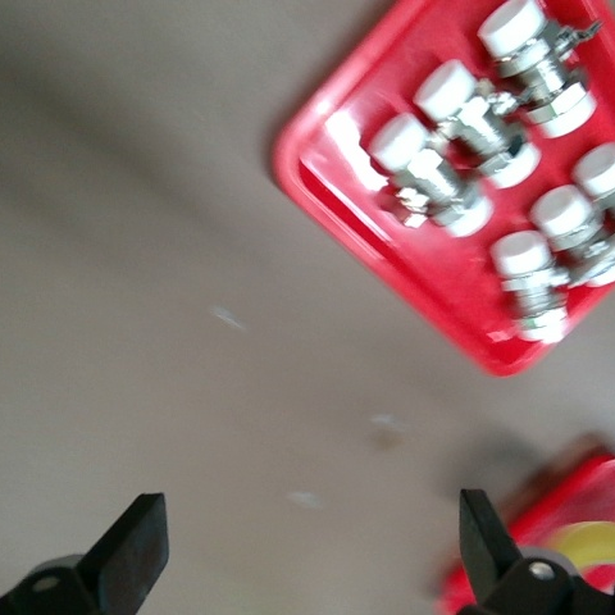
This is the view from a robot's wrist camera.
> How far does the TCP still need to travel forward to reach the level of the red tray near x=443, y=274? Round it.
31 cm
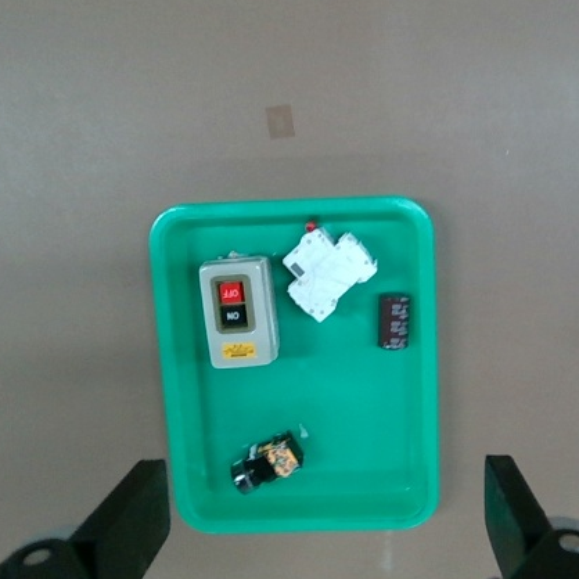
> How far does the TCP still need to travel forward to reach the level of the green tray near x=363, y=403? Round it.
37 cm
